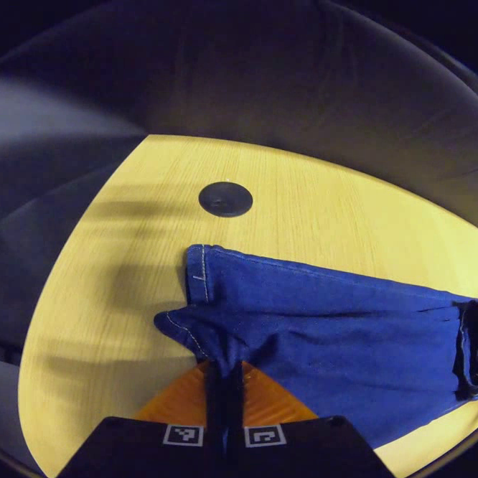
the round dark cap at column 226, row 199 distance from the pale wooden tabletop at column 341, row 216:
133 millimetres
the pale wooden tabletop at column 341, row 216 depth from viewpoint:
234 millimetres
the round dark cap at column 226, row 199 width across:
57 millimetres
